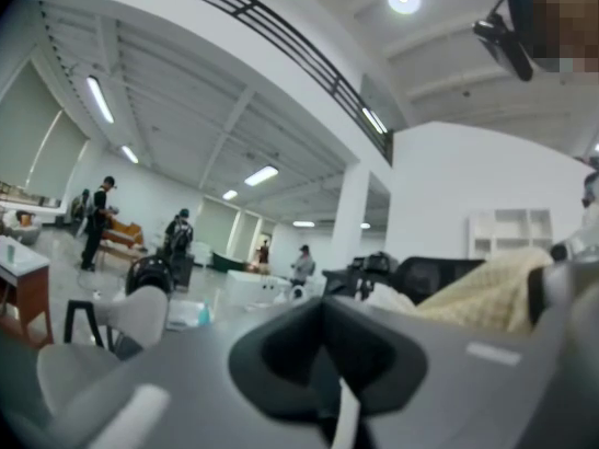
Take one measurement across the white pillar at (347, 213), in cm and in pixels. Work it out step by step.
Actual span ~ 33.3 cm
Endpoints: (337, 212), (365, 217)
Span in pixels = sqrt((365 - 337)**2 + (217 - 212)**2) = 28 px
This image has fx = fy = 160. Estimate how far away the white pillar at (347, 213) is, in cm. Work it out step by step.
Distance from the camera = focal length * actual span / span in pixels = 160 * 33.3 / 28 = 190.3 cm
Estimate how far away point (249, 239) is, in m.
5.61
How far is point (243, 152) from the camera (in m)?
2.72
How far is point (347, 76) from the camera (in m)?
2.41
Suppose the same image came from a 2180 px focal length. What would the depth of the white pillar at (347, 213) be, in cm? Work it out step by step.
Distance from the camera = focal length * actual span / span in pixels = 2180 * 33.3 / 28 = 2592.6 cm
